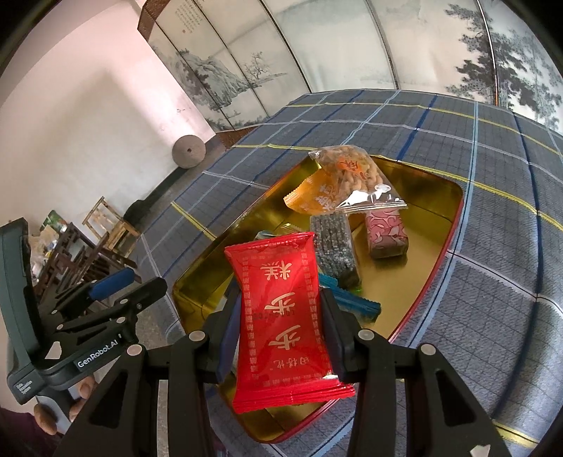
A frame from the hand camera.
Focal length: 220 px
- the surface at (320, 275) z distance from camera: 15.6 centimeters.
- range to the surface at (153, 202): 255.4 centimeters.
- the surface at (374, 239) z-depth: 16.6 centimeters.
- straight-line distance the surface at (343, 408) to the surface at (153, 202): 308.0 centimeters.
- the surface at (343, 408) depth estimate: 11.6 centimeters.
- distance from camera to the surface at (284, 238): 13.5 centimeters.
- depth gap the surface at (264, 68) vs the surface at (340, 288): 87.1 centimeters.
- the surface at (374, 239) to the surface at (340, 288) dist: 4.9 centimeters.
